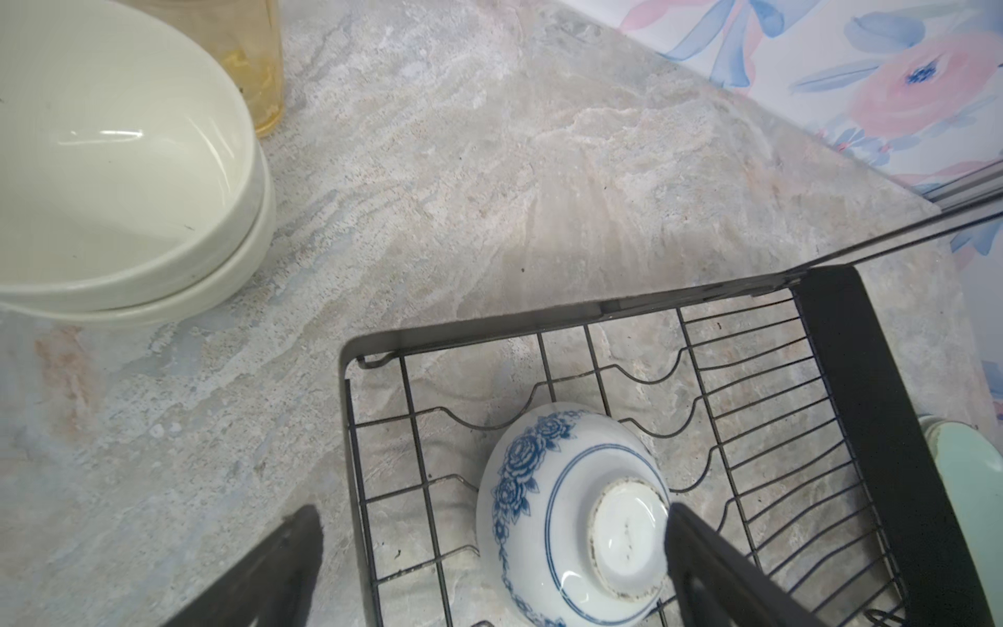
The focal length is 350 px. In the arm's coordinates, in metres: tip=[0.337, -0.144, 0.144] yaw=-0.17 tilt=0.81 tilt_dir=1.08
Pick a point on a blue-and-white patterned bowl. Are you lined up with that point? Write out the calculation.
Blue-and-white patterned bowl: at (570, 516)
Spot straight below the gripper: (426, 479)
Offset right in the image: about 0.051 m
Offset up in the image: about -0.009 m
Image right, in the arm's axes = (cos(yaw), sin(yaw)) = (cos(-0.17), sin(-0.17)) = (0.986, -0.169)
Image up, in the arm's axes = (-sin(yaw), cos(yaw)) = (0.169, 0.986)
Move = offset right * image right + offset up * image up = 0.051 * (0.986, -0.169) + (-0.009) * (0.169, 0.986) = (0.049, -0.017) m
Goal = tip + move = (0.337, -0.144) + (0.049, -0.017) = (0.386, -0.161) m
Distance to move = sqrt(0.049^2 + (-0.017)^2) = 0.052 m
Lined up (within 0.02 m)? 0.052 >= 0.02, so no
